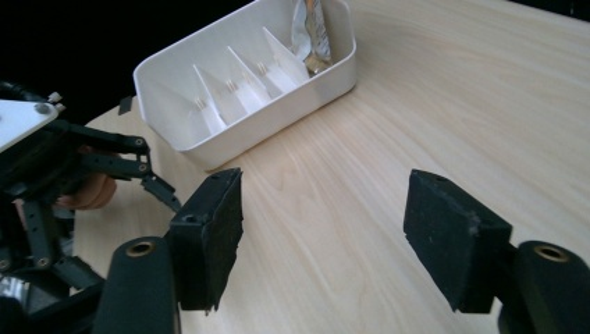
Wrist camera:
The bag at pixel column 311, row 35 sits 315 mm from the camera.
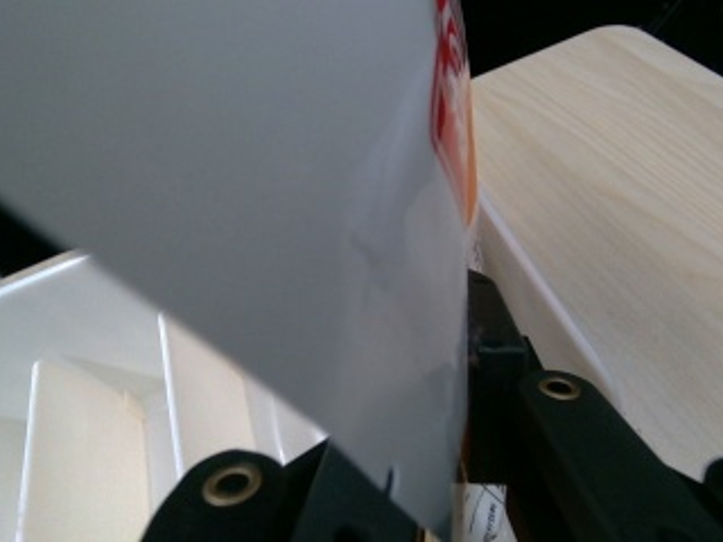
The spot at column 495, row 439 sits 77 mm from the camera.
